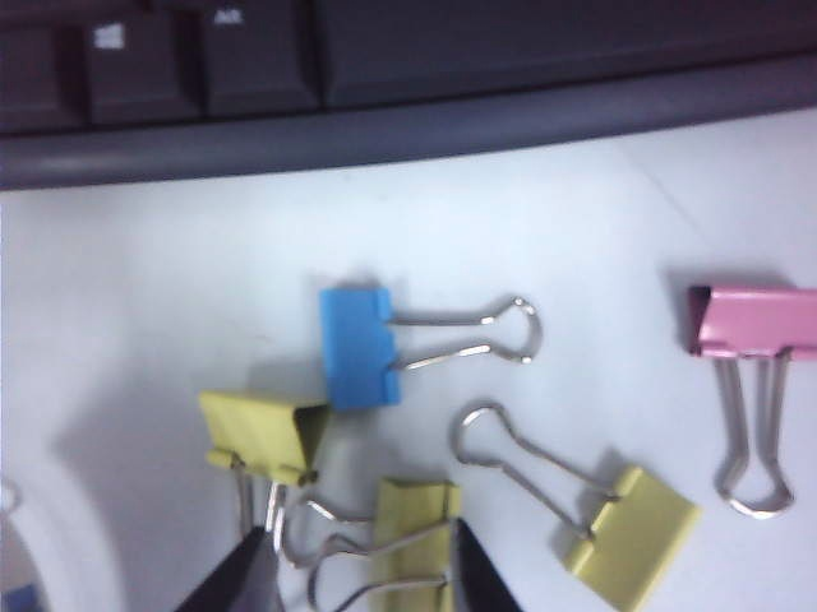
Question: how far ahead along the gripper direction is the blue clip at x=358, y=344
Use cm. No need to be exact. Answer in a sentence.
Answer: Ignoring sideways offset, the blue clip at x=358, y=344 is ahead of the fingertips along the gripper's axis by 4 cm.

